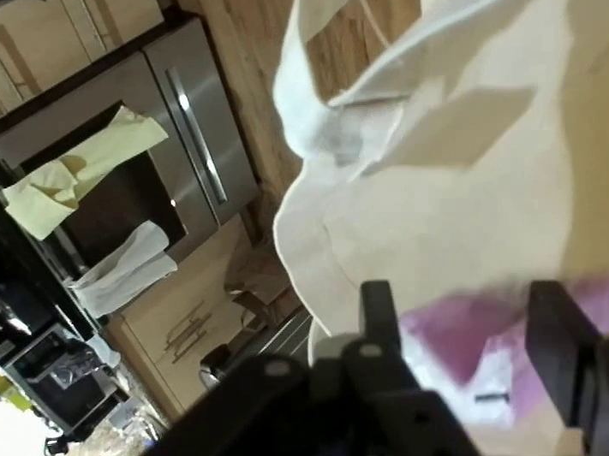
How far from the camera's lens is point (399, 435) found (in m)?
0.09

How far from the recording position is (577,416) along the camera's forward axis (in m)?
0.13

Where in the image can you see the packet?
[457,328]

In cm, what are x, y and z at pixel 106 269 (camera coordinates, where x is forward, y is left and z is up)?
(233.1, 71.3, -15.5)

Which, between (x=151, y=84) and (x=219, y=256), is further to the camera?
(x=219, y=256)

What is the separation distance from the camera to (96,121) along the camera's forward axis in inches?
82.01

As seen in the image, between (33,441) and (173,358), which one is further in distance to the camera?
(33,441)

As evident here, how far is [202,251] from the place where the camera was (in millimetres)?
2811

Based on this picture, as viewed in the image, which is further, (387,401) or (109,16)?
(109,16)

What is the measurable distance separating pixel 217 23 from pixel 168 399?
165.8 centimetres

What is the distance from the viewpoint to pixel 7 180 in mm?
1906

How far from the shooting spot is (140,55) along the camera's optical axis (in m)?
2.15

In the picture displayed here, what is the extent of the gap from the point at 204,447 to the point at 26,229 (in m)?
2.03

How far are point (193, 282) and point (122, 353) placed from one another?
0.42m

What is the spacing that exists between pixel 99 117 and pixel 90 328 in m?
0.85

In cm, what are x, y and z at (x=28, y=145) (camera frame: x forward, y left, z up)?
(192.1, 80.3, 24.0)

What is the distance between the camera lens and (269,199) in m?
2.85

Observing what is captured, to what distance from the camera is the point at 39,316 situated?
2493mm
